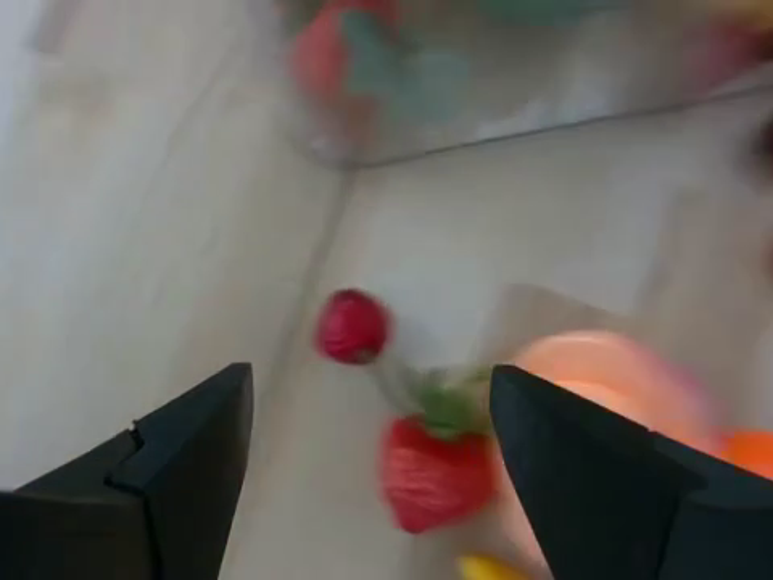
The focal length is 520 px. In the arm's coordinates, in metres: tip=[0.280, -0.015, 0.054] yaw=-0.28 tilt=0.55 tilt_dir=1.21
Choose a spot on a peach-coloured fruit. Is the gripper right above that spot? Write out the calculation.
Peach-coloured fruit: at (598, 387)
Where the gripper would land: (353, 390)
Error right in the picture ≈ 0.059 m
Error up in the picture ≈ 0.000 m
Picture right, in the arm's axes = (cos(yaw), sin(yaw)) = (cos(-0.28), sin(-0.28)) = (0.961, -0.276)
Picture up, in the arm's axes = (-sin(yaw), cos(yaw)) = (0.276, 0.961)
Move = error right × picture right + error up × picture up = 0.059 × (0.961, -0.276) + 0.000 × (0.276, 0.961) = (0.057, -0.016) m
Goal = tip + move = (0.280, -0.015) + (0.057, -0.016) = (0.337, -0.031) m
Distance to move = √(0.057² + (-0.016)²) = 0.059 m
Lined up (within 0.02 m)? 0.059 ≥ 0.02, so no
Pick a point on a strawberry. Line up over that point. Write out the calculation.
Strawberry: at (427, 472)
Where the gripper would land: (353, 390)
Error right in the picture ≈ 0.018 m
Error up in the picture ≈ -0.022 m
Picture right, in the arm's axes = (cos(yaw), sin(yaw)) = (cos(-0.28), sin(-0.28)) = (0.961, -0.276)
Picture up, in the arm's axes = (-sin(yaw), cos(yaw)) = (0.276, 0.961)
Move = error right × picture right + error up × picture up = 0.018 × (0.961, -0.276) + (-0.022) × (0.276, 0.961) = (0.011, -0.026) m
Goal = tip + move = (0.280, -0.015) + (0.011, -0.026) = (0.291, -0.041) m
Distance to move = √(0.011² + (-0.026)²) = 0.028 m
Lined up already (within 0.02 m)? 0.028 ≥ 0.02, so no
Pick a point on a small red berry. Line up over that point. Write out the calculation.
Small red berry: at (351, 327)
Where the gripper would land: (353, 390)
Error right in the picture ≈ -0.002 m
Error up in the picture ≈ 0.017 m
Picture right, in the arm's axes = (cos(yaw), sin(yaw)) = (cos(-0.28), sin(-0.28)) = (0.961, -0.276)
Picture up, in the arm's axes = (-sin(yaw), cos(yaw)) = (0.276, 0.961)
Move = error right × picture right + error up × picture up = -0.002 × (0.961, -0.276) + 0.017 × (0.276, 0.961) = (0.003, 0.017) m
Goal = tip + move = (0.280, -0.015) + (0.003, 0.017) = (0.283, 0.002) m
Distance to move = √(0.003² + 0.017²) = 0.017 m
Lined up already (within 0.02 m)? 0.017 < 0.02, so yes
